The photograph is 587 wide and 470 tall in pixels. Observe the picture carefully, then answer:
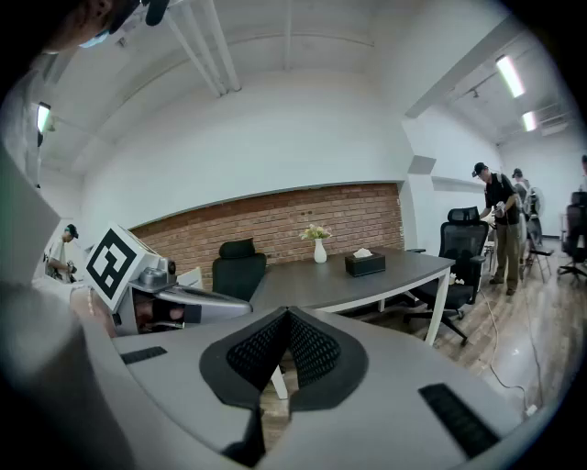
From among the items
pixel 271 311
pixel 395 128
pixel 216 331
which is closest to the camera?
pixel 216 331

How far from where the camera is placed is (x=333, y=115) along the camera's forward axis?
1.125 meters

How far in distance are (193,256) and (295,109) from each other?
1.859 m

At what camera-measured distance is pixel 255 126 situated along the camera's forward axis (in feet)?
3.635

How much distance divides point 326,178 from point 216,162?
40.69 inches

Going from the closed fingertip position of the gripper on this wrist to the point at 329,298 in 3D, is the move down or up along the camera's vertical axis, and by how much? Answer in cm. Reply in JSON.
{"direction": "down", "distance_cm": 20.2}

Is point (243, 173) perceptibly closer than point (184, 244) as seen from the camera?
Yes

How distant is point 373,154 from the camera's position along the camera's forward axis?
115.8cm

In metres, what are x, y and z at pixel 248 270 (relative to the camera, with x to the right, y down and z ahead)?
(-0.333, 0.252, 1.033)

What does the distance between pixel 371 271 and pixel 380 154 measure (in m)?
1.241

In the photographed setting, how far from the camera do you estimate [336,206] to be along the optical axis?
130.8cm

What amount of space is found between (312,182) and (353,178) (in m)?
0.402

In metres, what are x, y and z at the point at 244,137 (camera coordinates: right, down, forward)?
(-0.443, -0.959, 1.110)

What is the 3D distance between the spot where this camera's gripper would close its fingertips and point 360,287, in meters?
0.601

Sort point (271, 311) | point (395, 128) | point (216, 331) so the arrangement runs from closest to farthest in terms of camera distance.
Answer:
point (216, 331) → point (271, 311) → point (395, 128)

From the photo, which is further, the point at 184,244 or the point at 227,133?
the point at 184,244

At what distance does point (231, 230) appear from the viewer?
1281 millimetres

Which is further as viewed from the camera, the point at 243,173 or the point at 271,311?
the point at 243,173

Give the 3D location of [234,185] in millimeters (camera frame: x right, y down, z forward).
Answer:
(-501, -461, 1132)

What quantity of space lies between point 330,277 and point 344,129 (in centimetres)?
140.7

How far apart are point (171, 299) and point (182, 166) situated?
1.593 meters

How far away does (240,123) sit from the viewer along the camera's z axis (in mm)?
1099

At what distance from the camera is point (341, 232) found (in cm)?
132.0

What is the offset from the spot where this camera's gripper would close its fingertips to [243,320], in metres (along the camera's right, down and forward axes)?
(-0.025, 0.003, -0.024)

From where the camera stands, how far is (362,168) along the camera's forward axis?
3.820ft

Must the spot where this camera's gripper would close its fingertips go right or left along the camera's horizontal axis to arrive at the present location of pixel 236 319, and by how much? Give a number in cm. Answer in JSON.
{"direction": "left", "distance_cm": 3.1}

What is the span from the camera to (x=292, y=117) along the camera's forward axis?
1.116 metres
